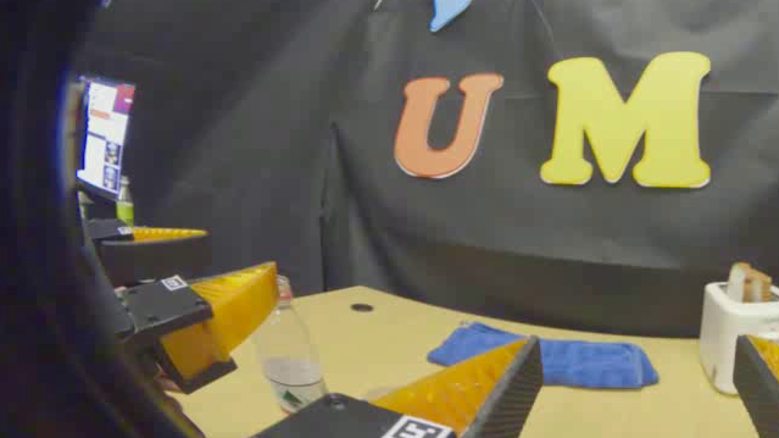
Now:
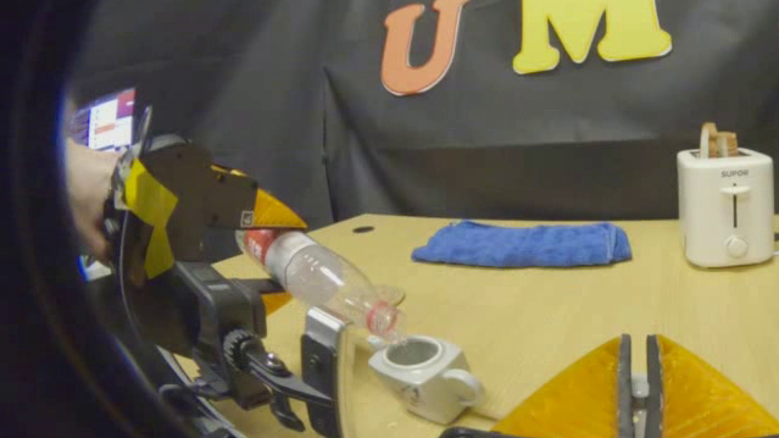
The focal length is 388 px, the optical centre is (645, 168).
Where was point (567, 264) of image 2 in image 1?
[597, 386]
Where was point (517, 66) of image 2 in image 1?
[545, 174]
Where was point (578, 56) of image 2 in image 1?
[612, 176]
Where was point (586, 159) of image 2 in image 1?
[609, 276]
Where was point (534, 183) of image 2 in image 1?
[550, 292]
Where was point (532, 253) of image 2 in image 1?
[560, 372]
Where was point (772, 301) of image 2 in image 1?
out of view
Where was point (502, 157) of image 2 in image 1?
[519, 262]
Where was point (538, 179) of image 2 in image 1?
[554, 289]
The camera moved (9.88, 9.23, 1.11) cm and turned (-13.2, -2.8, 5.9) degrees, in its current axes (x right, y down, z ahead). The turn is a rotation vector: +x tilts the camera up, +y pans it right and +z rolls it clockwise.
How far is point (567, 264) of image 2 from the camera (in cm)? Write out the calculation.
In image 1: (597, 386)
Lens distortion: too large to triangulate
Depth by eye ≈ 53.3 cm
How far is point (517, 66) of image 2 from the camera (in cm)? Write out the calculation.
In image 1: (545, 174)
Lens distortion: too large to triangulate
Depth by eye ≈ 80.2 cm
